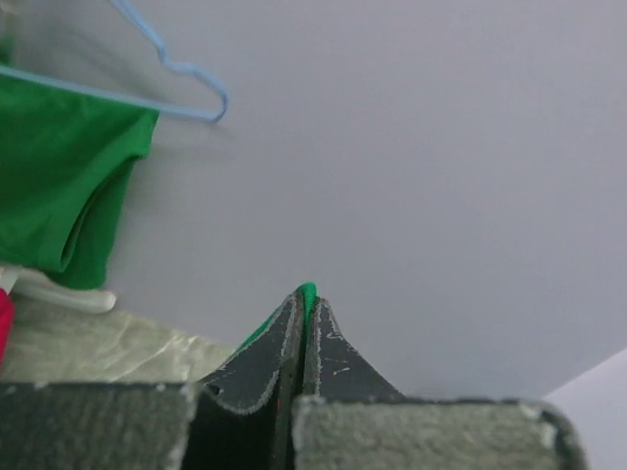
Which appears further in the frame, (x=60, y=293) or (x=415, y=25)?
(x=60, y=293)

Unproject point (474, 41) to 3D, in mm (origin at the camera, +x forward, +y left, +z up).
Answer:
(461, -162, 194)

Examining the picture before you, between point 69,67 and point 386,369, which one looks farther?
point 386,369

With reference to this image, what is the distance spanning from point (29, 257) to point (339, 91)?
39.0cm

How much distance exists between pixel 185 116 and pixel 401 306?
1.402ft

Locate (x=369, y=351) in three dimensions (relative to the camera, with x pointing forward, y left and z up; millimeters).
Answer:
(802, -100, -206)

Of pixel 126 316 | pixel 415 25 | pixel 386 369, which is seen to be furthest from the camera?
pixel 386 369

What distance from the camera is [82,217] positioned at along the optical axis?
526 millimetres

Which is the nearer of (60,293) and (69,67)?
(69,67)

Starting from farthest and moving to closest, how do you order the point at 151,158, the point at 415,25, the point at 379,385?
1. the point at 151,158
2. the point at 415,25
3. the point at 379,385

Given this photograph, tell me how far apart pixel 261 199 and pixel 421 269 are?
25.9cm

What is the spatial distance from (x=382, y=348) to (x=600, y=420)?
42.1 cm

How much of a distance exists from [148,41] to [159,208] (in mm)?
211

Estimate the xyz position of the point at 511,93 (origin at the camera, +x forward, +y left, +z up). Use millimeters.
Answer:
(496, -215, 154)

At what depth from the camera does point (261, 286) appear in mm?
689

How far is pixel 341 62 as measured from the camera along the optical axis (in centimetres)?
48.0

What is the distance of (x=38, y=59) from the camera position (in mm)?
472

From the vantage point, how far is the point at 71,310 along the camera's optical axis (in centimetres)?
65.7

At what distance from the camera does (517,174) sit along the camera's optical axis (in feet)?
1.861

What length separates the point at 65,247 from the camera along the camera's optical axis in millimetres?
530

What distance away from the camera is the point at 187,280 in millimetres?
678

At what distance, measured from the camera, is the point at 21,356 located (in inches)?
22.82

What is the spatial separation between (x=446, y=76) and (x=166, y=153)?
0.328 meters
